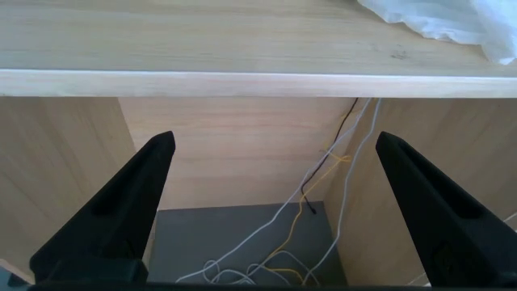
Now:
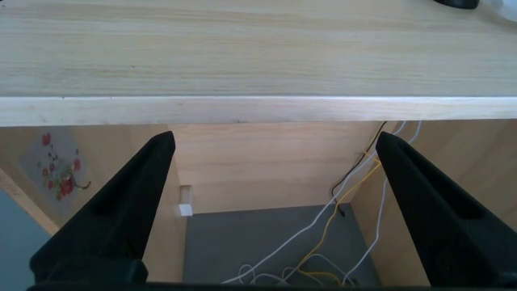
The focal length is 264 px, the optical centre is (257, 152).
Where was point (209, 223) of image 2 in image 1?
[179, 218]
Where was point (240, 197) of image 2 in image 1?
[208, 193]
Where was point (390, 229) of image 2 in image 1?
[353, 227]
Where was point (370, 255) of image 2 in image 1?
[337, 253]
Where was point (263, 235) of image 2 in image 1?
[231, 231]
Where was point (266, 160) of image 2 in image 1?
[228, 156]
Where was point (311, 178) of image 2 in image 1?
[278, 175]
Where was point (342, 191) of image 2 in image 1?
[312, 189]
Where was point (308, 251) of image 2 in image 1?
[275, 248]
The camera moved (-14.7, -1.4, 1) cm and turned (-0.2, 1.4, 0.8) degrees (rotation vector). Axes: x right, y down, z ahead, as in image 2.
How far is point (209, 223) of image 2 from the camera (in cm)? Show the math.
Match in image 1: (179, 218)
Lens distortion: small
Without the rotation = (179, 218) rotated by (0.2, -1.4, -0.8) degrees = (173, 219)
Disparity in x = 173 - 209 = -36 px
Pixels from centre = 173 - 257 = -84 px
Depth = (focal length * move right - pixels from centre * move ahead) / disparity = (264 * (-14.7) - (-84) * 1) / (-36) = (-3880.8 - (-84)) / (-36) = -3796.8 / (-36) = 105.5 cm
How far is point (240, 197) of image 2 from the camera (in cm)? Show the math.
Match in image 1: (208, 193)
Lens distortion: small
Without the rotation = (208, 193) rotated by (0.2, -1.4, -0.8) degrees = (202, 193)
Disparity in x = 202 - 240 = -38 px
Pixels from centre = 202 - 257 = -55 px
Depth = (focal length * move right - pixels from centre * move ahead) / disparity = (264 * (-14.7) - (-55) * 1) / (-38) = (-3880.8 - (-55)) / (-38) = -3825.8 / (-38) = 100.7 cm
